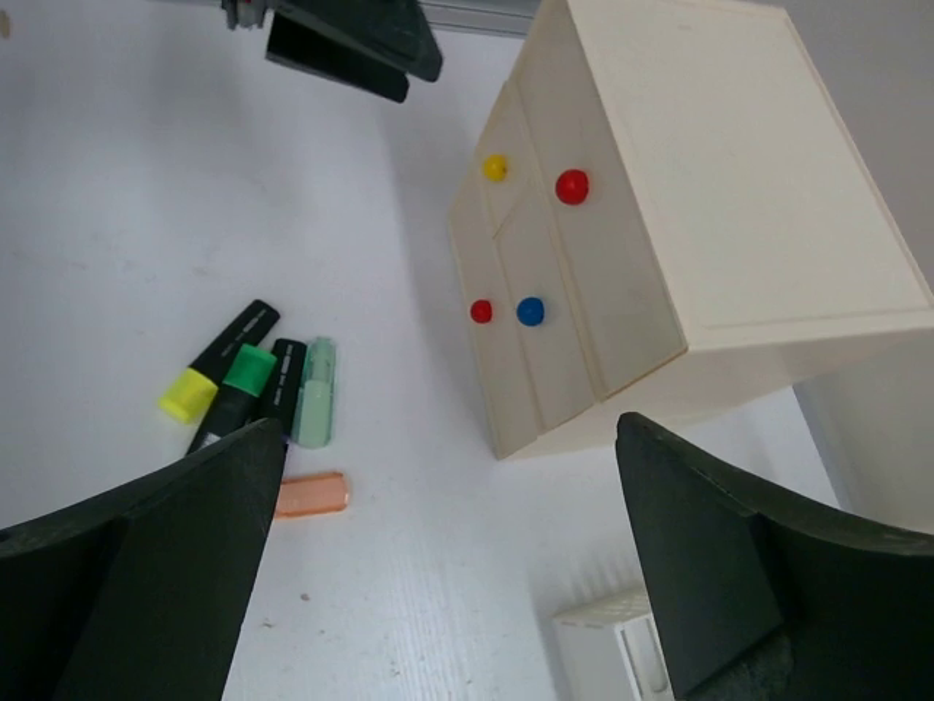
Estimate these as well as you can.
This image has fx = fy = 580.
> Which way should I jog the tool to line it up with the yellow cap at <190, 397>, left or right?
Left
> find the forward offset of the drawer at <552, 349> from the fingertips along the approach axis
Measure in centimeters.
Roughly 15.1 centimeters
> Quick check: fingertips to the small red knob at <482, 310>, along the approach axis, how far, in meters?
Roughly 0.232 meters
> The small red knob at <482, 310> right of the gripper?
Yes
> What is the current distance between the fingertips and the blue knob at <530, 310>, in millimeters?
Roughly 227 millimeters
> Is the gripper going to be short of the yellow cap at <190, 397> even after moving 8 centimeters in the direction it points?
Yes
